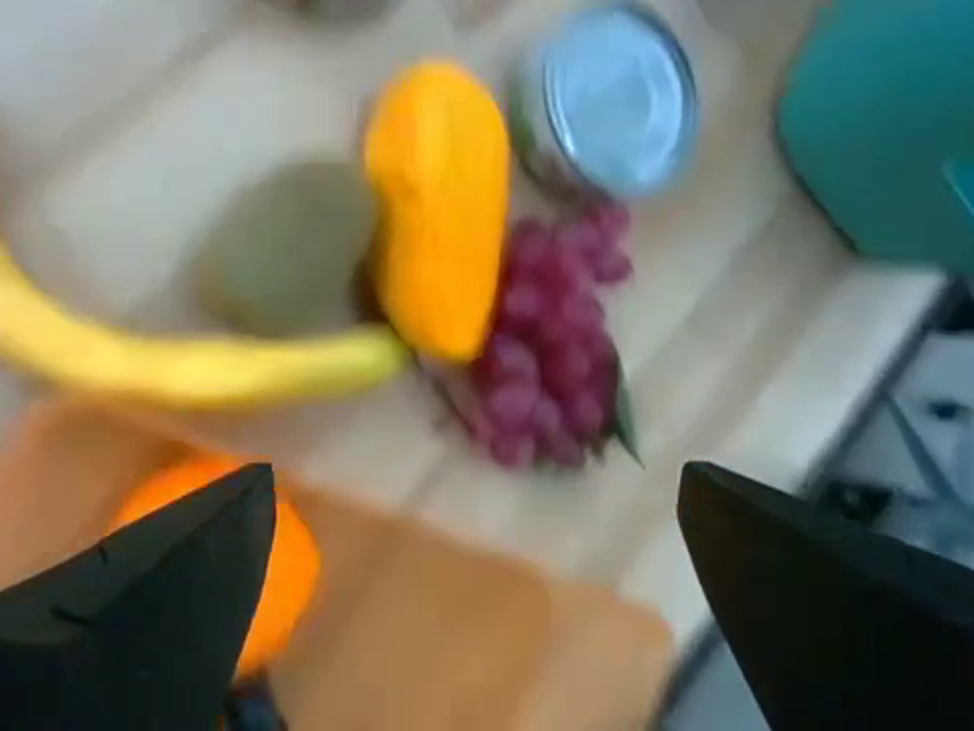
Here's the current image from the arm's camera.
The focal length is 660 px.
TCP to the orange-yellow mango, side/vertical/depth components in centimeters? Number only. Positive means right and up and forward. -1, 3, 14
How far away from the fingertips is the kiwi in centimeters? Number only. 14
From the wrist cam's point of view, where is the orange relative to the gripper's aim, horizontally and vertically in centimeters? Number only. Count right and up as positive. -5, -8
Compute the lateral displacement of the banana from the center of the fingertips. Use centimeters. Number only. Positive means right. -11
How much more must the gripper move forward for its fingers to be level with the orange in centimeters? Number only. 8
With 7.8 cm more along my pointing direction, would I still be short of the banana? yep
